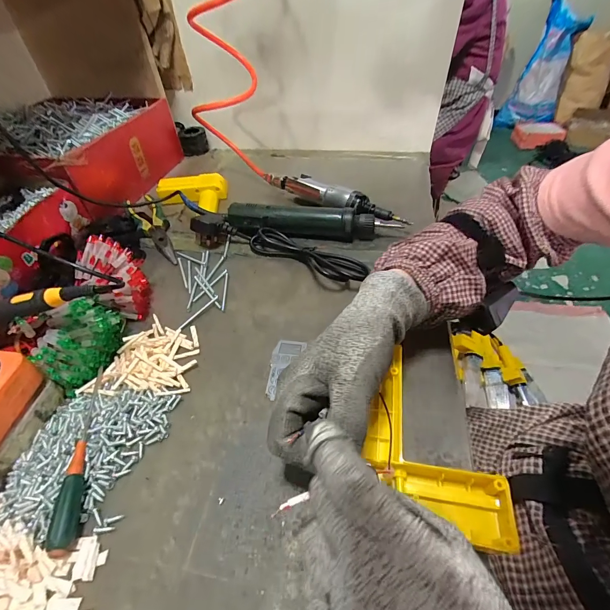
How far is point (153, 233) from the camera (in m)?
0.484
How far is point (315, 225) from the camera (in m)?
0.450
